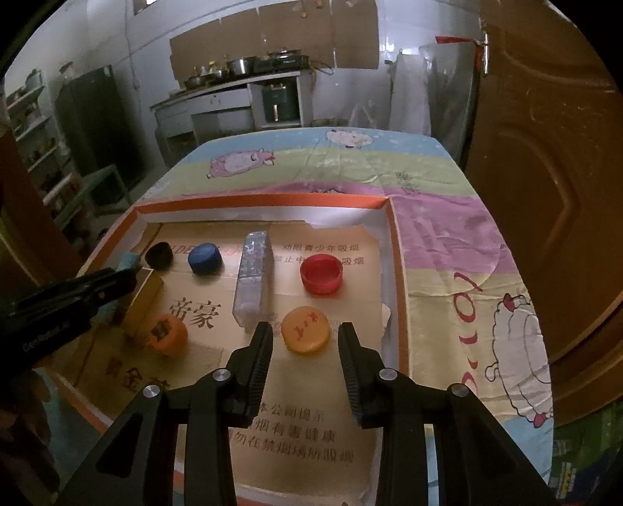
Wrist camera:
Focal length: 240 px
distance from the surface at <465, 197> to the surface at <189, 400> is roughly 33.7 centimetres
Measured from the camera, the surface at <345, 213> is 21.1 centimetres away.
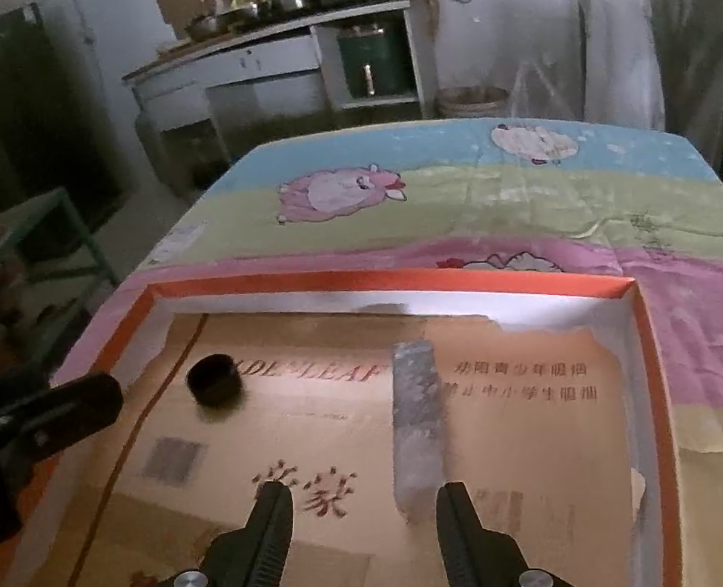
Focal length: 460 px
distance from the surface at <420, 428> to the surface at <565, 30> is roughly 193.8 centimetres
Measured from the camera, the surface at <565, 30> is 151.3 centimetres away.
